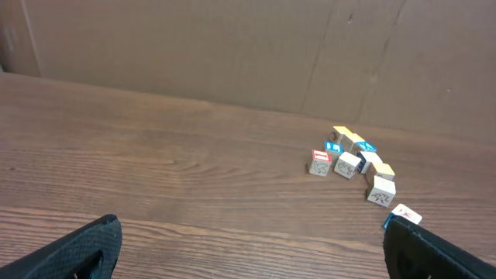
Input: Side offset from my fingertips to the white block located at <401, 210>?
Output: 0.201 m to the right
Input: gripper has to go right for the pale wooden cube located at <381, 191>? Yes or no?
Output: Yes
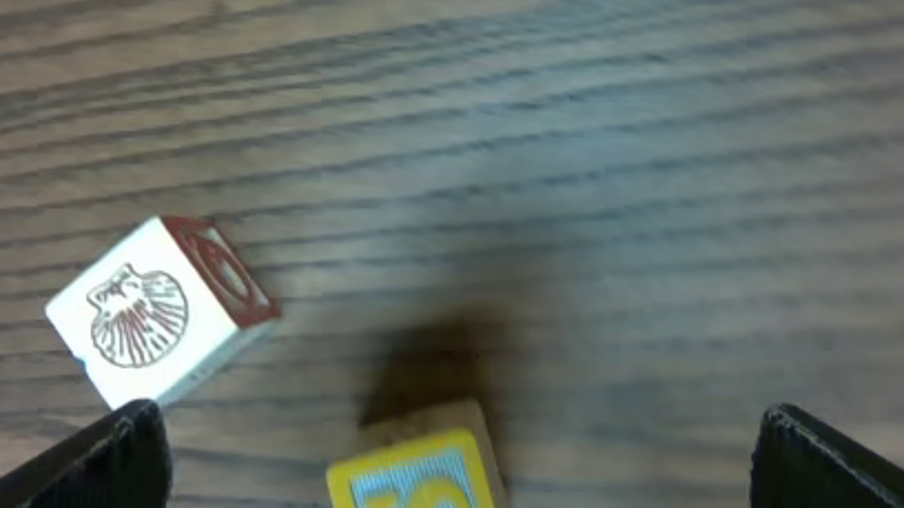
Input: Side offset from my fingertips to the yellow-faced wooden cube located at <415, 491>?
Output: 0.008 m to the left
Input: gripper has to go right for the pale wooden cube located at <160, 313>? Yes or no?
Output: No
